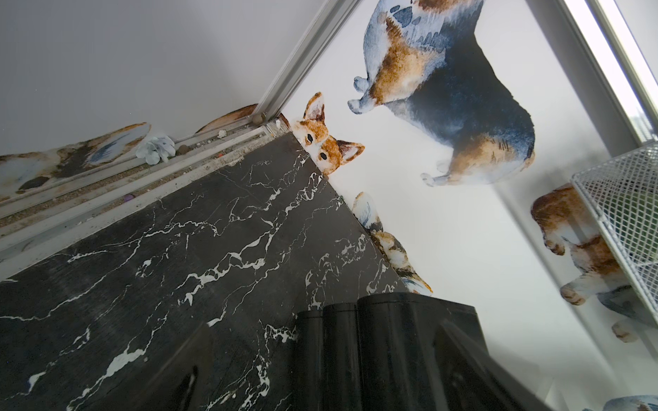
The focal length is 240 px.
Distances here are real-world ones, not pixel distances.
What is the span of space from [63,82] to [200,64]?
0.130m

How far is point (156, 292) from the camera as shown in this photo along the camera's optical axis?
24.6 cm

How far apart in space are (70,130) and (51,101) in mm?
41

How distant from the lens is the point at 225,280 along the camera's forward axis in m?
0.297

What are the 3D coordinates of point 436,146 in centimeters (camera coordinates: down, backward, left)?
(-9.7, -41.5, -18.7)

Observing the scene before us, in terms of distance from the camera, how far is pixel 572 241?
0.393 m

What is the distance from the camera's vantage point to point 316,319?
286mm

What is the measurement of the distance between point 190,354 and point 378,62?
435mm

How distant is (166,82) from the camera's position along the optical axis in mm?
262

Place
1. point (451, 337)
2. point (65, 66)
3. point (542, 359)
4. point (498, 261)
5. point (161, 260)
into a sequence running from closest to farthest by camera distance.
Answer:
point (451, 337)
point (65, 66)
point (161, 260)
point (498, 261)
point (542, 359)

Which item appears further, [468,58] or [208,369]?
[468,58]

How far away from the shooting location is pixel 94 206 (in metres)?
0.255

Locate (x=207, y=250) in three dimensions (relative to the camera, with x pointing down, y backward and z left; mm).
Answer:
(53, -296, 155)

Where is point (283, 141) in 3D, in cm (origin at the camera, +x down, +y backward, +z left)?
(-12.1, -47.1, 9.2)

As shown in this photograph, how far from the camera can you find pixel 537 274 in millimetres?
442

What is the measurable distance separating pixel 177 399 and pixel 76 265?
236 mm

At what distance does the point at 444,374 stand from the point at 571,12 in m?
0.397

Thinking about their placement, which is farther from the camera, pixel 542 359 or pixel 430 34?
pixel 542 359

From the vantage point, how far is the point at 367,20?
0.372 m

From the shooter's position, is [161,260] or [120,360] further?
[161,260]

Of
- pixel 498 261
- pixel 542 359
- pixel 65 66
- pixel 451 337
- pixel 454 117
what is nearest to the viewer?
pixel 451 337

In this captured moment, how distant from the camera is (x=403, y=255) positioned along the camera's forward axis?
555 millimetres

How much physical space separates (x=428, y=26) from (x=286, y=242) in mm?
371
